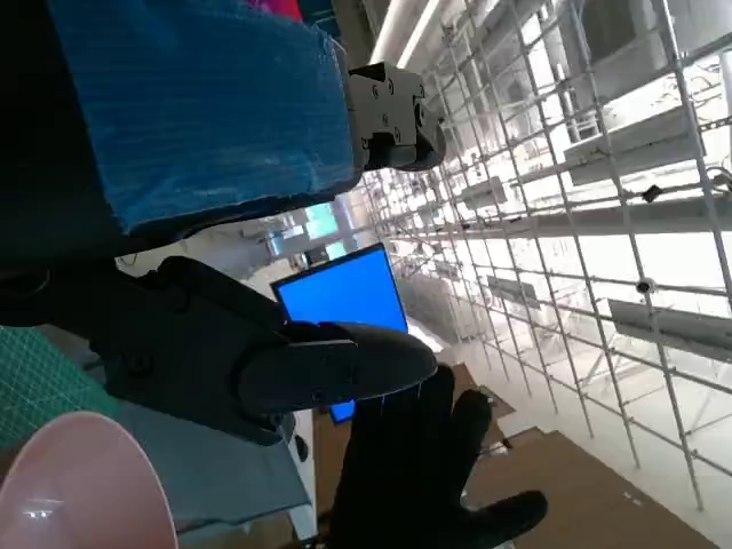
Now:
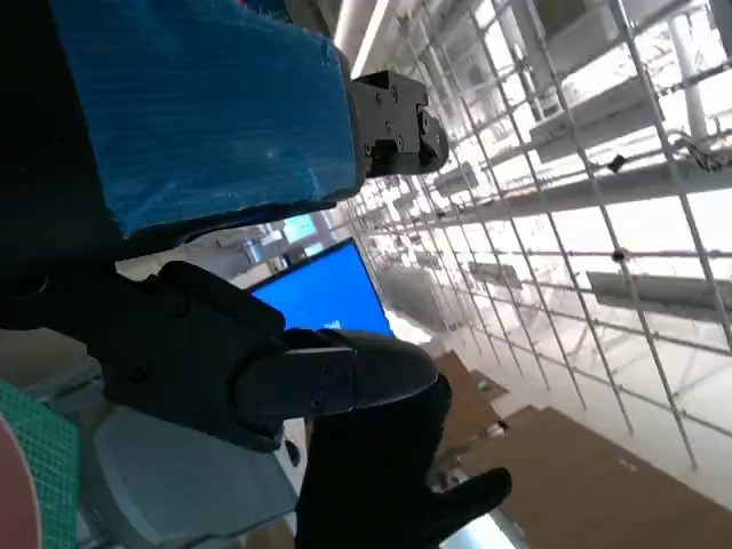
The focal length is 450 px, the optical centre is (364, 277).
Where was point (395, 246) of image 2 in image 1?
[415, 253]
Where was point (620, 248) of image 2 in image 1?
[645, 279]
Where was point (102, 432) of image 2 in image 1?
[123, 407]
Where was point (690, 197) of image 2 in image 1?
[724, 234]
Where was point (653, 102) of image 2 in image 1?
[696, 135]
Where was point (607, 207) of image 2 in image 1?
[637, 236]
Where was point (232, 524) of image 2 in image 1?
[239, 511]
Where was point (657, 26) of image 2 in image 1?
[707, 59]
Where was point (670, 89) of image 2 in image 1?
[715, 124]
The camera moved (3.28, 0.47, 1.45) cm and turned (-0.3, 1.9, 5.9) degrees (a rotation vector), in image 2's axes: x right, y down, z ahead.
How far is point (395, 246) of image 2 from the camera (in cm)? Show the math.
Match in image 1: (415, 253)
Lens distortion: small
Corrected for the turn = (415, 253) rotated by (0.3, -1.9, -5.9) degrees = (397, 246)
Parallax in x = 397 - 395 = 2 px, too small to triangulate
Depth by eye ~ 591.2 cm
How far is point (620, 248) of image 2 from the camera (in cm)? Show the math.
Match in image 1: (645, 279)
Lens distortion: small
Corrected for the turn = (645, 279) rotated by (0.3, -1.9, -5.9) degrees = (623, 249)
Parallax in x = 623 - 620 = 3 px, too small to triangulate
Depth by eye ~ 310.2 cm
